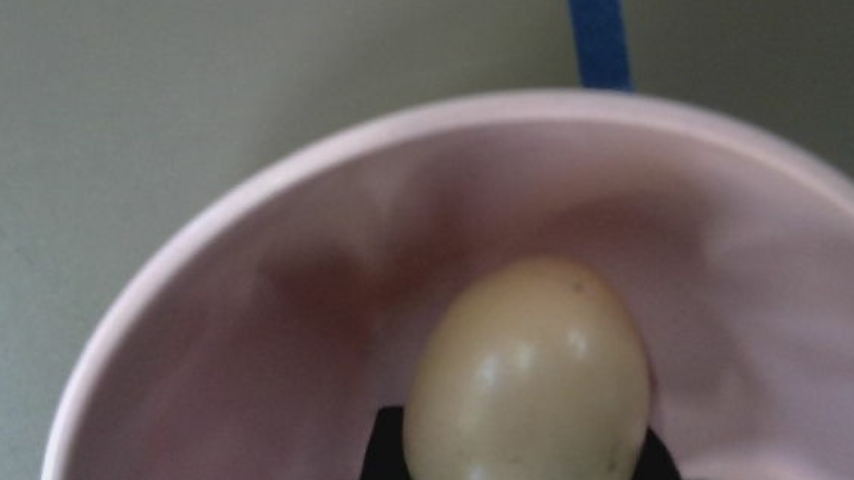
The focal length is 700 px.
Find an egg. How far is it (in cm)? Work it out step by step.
Location: (528, 403)
Endpoints: (405, 408), (649, 408)
Size in the image = 649 - 405 = 244 px
True size ≈ 4.4 cm
Distance = focal length × true size / size in the image = 700 × 4.4 / 244 = 12.6 cm
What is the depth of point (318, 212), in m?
0.118
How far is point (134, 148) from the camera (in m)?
0.136
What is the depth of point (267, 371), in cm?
13.2
